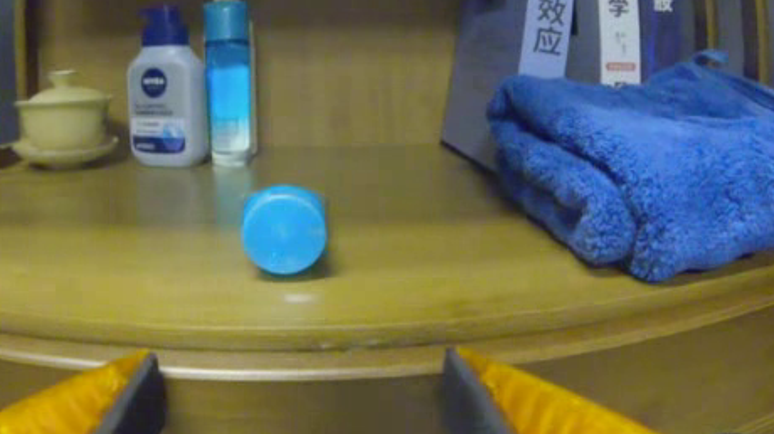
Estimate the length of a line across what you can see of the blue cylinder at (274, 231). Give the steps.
True span ~ 3.2 cm
Opposite edges: (239, 231), (327, 231)
Span in pixels = 327 - 239 = 88 px
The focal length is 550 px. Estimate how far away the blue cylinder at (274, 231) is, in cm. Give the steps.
Depth = focal length * true span / span in pixels = 550 * 3.2 / 88 = 20.0 cm
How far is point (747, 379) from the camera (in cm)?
15.7
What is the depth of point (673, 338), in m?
0.152
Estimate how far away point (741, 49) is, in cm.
26.8
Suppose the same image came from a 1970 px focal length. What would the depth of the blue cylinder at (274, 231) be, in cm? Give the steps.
Depth = focal length * true span / span in pixels = 1970 * 3.2 / 88 = 71.6 cm
